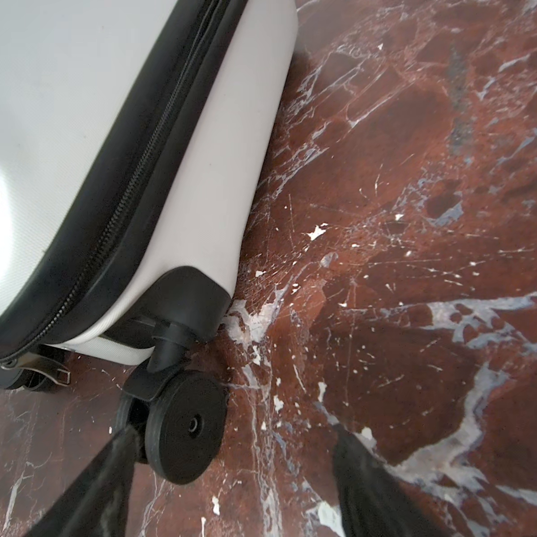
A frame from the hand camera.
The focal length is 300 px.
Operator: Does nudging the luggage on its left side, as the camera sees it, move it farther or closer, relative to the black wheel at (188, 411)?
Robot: closer
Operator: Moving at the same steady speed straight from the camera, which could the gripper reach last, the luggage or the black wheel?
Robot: the black wheel
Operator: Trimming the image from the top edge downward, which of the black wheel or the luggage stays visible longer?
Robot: the black wheel
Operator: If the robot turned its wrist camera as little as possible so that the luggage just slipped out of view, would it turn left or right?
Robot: right
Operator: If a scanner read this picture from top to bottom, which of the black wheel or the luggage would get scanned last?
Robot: the black wheel
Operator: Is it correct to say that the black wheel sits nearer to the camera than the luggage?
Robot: no
